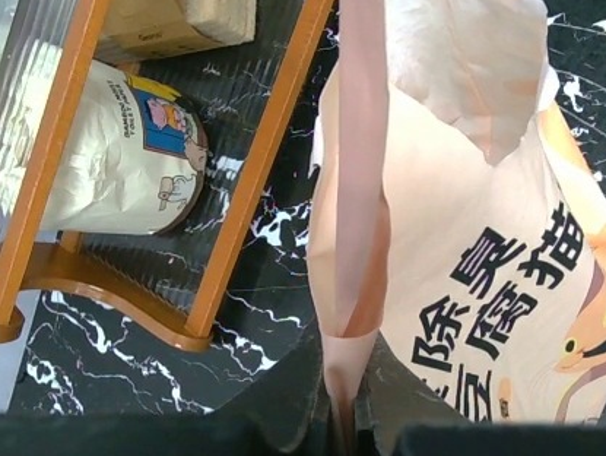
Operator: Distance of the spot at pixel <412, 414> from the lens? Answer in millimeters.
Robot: 80 mm
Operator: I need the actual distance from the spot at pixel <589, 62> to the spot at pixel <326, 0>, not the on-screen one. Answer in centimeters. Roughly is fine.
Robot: 18 cm
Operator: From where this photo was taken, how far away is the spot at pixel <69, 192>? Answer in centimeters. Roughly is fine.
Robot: 36 cm
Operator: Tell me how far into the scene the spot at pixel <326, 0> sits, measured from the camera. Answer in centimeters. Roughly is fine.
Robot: 41 cm
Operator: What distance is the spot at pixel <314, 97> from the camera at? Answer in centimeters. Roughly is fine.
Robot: 43 cm
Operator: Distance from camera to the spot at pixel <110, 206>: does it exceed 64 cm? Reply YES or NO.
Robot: NO
